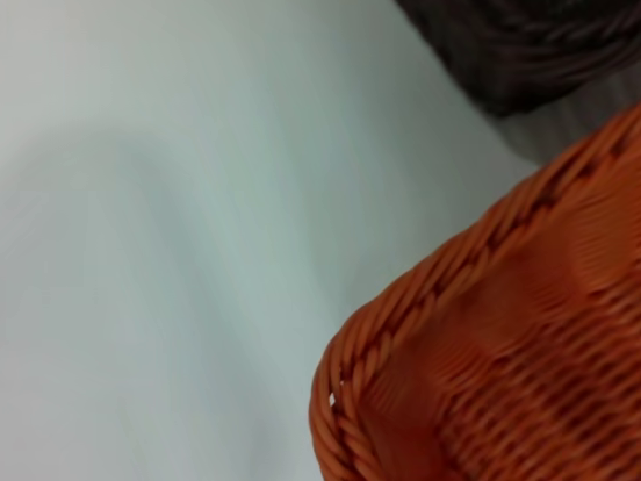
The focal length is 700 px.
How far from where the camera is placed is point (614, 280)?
26.7 cm

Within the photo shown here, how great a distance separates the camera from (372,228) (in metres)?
0.299

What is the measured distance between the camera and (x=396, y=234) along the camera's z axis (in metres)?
0.298

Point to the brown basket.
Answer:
(548,27)

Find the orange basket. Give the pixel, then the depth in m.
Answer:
(548, 364), 0.265 m

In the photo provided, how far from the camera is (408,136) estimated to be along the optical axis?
307 millimetres

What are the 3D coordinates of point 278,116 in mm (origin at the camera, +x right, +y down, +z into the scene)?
(-19, -55, 311)

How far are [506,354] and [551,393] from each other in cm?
2.1

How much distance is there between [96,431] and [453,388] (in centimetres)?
14.4

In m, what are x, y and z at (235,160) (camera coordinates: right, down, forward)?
(-0.037, -0.035, 0.308)

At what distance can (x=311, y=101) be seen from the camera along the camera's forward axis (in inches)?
12.29

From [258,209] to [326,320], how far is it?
56 mm

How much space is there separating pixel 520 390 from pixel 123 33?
23.1 cm

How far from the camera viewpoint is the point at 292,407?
11.27 inches

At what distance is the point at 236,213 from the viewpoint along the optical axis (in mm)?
304

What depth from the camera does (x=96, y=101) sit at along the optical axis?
12.47 inches
